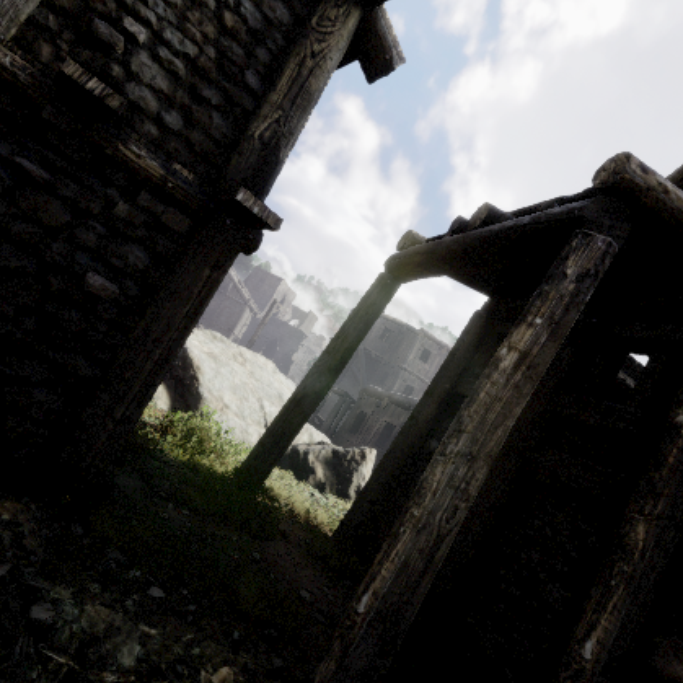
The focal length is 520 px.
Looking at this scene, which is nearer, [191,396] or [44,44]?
[44,44]

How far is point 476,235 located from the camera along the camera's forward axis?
20.9 ft

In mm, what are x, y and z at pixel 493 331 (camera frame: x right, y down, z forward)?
(2643, -202, 9025)

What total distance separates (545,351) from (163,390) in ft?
33.0

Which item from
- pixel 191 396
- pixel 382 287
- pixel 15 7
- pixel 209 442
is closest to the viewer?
pixel 15 7

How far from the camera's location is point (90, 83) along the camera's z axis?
156 inches

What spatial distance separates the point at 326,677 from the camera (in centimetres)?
391

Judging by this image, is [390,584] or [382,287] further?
[382,287]

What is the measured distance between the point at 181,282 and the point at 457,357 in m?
5.65

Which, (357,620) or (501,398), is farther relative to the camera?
(501,398)

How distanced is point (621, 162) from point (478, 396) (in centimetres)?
260

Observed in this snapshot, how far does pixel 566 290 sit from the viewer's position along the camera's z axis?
4.40 metres

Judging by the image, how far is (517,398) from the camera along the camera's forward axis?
4260 mm

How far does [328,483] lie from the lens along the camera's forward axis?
13.2m

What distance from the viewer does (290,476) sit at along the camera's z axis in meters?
12.3

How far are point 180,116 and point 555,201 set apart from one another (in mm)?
4103

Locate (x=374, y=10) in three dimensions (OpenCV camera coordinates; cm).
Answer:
(37, -378, 558)

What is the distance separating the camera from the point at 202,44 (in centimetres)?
480

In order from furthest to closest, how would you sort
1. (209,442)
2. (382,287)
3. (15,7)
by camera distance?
1. (209,442)
2. (382,287)
3. (15,7)

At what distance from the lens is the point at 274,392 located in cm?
1515

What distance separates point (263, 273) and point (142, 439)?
2300 inches

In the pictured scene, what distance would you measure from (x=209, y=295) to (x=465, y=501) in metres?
3.00

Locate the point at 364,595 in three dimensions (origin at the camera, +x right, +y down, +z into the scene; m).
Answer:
(0.17, 1.84, 4.05)
